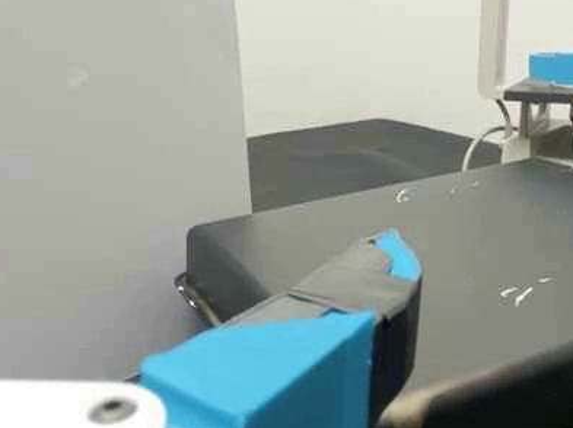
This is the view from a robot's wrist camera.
From the lens, the point at (497, 291) is about 0.387 meters away.
From the lens, the point at (508, 419) is about 0.315 meters away.
From the lens, the point at (80, 50) is about 0.447 meters away.
From the lens, the point at (406, 127) is about 1.402 meters away.
From the lens, the point at (569, 278) is about 0.399 meters away.
From the lens, the point at (5, 318) is about 0.466 meters away.
In camera coordinates, the point at (180, 120) has a depth of 0.501 meters.
